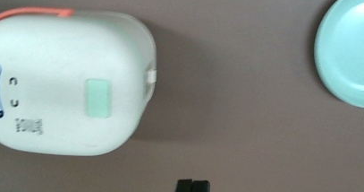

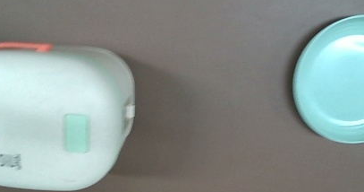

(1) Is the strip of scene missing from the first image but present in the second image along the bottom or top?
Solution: top
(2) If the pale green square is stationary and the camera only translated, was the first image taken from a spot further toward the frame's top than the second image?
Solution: no
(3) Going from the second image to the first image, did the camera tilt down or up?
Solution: down
